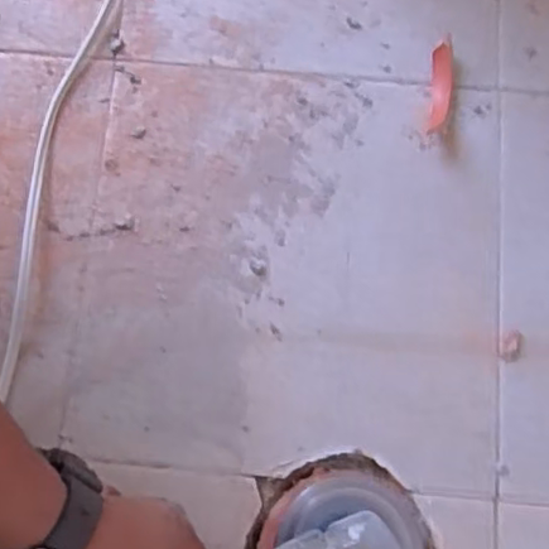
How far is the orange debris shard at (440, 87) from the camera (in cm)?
58.0
